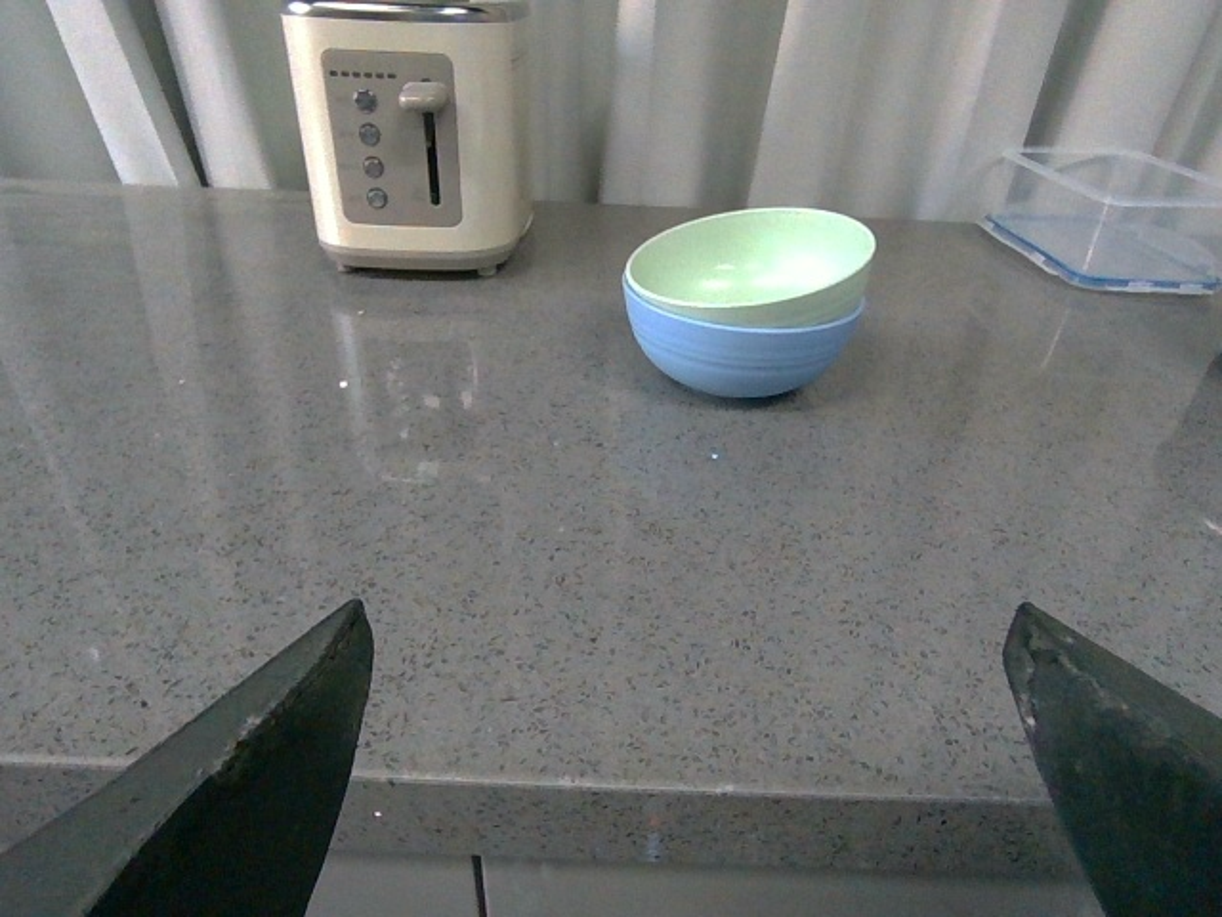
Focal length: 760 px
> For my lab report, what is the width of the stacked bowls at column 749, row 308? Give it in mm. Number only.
126
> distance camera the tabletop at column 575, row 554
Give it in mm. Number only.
309
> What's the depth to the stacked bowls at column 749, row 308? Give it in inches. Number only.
14.6
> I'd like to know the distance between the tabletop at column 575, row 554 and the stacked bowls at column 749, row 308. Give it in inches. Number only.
6.0
